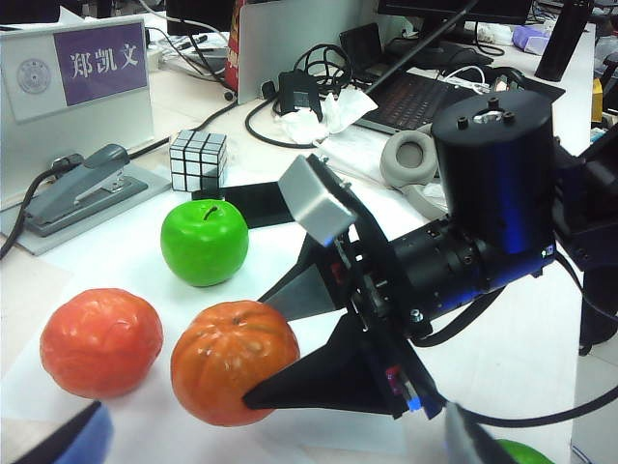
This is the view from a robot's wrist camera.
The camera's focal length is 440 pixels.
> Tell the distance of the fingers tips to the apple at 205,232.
roughly 302 millimetres
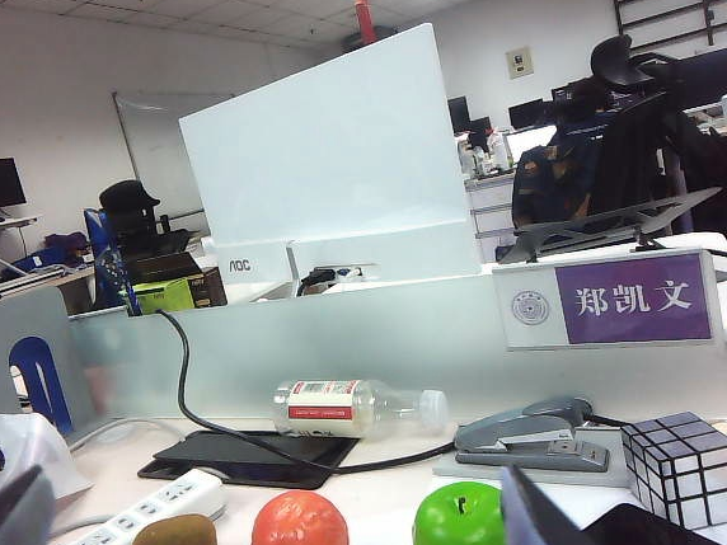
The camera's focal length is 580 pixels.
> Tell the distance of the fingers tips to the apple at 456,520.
roughly 325 millimetres
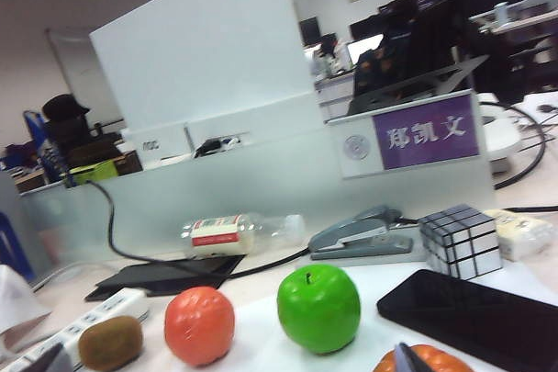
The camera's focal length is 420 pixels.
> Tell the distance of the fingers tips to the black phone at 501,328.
roughly 328 millimetres
